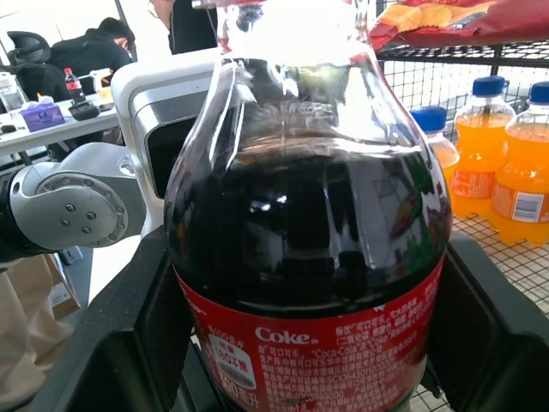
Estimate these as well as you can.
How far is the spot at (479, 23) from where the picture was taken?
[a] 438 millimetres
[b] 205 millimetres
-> [b] 205 millimetres
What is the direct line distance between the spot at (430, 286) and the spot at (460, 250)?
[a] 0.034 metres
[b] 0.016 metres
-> [b] 0.016 metres
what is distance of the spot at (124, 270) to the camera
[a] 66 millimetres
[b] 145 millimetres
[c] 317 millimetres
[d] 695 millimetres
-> [a] 66 millimetres
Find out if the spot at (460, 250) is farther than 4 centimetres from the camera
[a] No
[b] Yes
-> [b] Yes
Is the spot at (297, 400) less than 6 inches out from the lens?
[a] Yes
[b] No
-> [a] Yes
